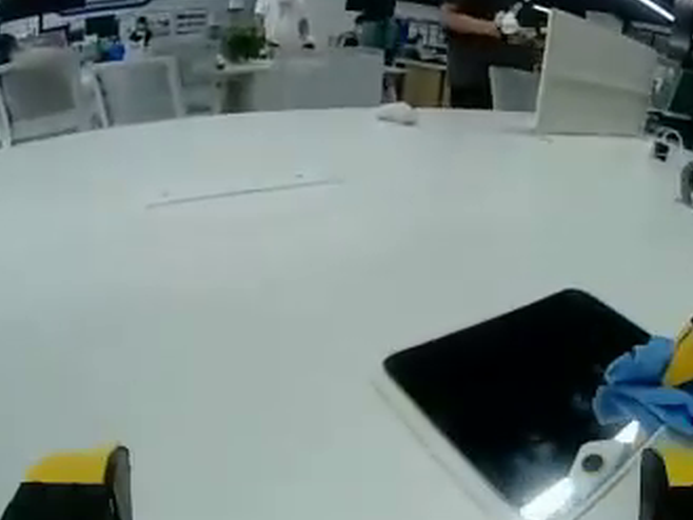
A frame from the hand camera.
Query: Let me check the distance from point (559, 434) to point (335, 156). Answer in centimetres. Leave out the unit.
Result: 75.6
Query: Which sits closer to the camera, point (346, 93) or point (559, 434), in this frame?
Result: point (559, 434)
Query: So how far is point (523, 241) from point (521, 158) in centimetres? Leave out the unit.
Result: 49.5
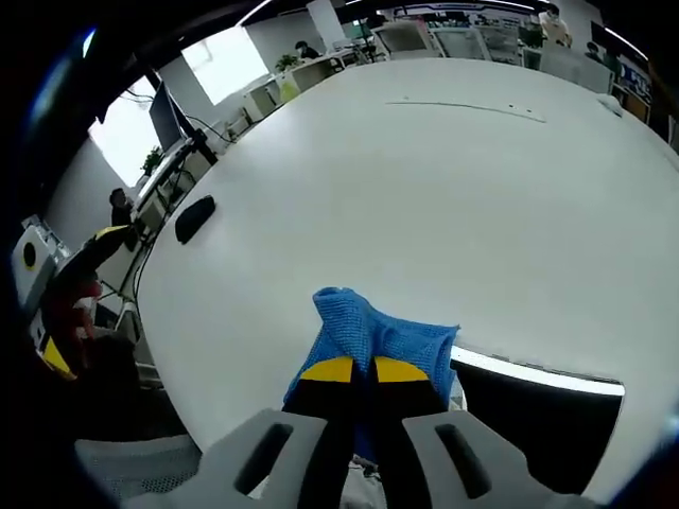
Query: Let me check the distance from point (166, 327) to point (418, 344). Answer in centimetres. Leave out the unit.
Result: 32.8
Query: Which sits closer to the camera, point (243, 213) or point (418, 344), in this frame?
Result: point (418, 344)
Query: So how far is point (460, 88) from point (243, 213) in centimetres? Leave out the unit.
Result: 48.8
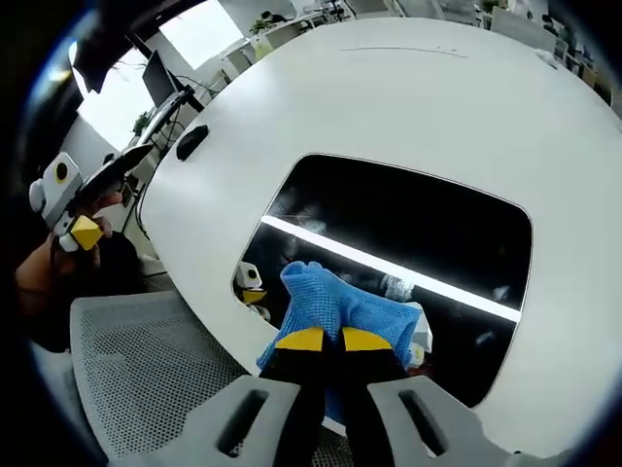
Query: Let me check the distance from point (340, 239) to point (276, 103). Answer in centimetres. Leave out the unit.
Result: 29.2
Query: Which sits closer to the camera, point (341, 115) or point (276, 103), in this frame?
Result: point (341, 115)
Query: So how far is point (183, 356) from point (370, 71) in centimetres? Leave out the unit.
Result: 47.3
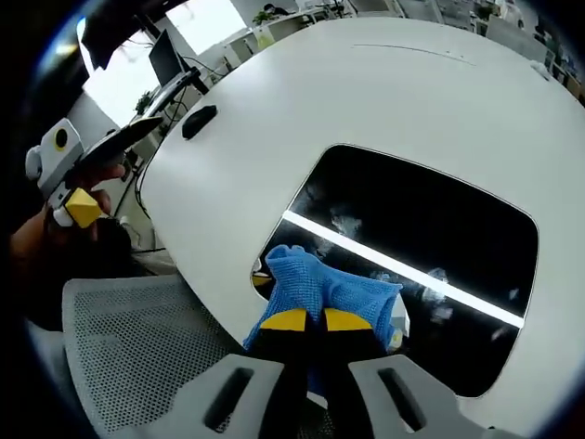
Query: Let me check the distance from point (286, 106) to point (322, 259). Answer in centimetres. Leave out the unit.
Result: 24.1
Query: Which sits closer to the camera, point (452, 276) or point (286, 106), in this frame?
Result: point (452, 276)
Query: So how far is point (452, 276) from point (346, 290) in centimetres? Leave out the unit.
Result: 8.0
